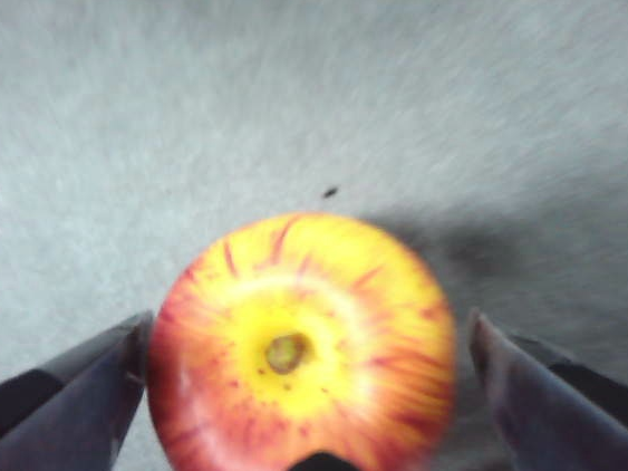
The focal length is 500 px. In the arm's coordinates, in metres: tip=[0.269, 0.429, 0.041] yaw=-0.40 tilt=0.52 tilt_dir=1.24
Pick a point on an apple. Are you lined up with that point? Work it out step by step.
Apple: pixel (299, 355)
Where the gripper would land: (314, 323)
Error right in the image ≈ -0.002 m
Error up in the image ≈ -0.005 m
Image right, in the arm's axes = (cos(yaw), sin(yaw)) = (cos(-0.40), sin(-0.40)) = (0.921, -0.389)
Image up, in the arm's axes = (-sin(yaw), cos(yaw)) = (0.389, 0.921)
Move = error right · image right + error up · image up = -0.002 · (0.921, -0.389) + (-0.005) · (0.389, 0.921) = (-0.004, -0.004) m
Target = tip + move = (0.269, 0.429) + (-0.004, -0.004) = (0.265, 0.425) m
Length of the move = √((-0.004)² + (-0.004)²) = 0.006 m
Lined up (within 0.02 m)? 0.006 < 0.02, so yes
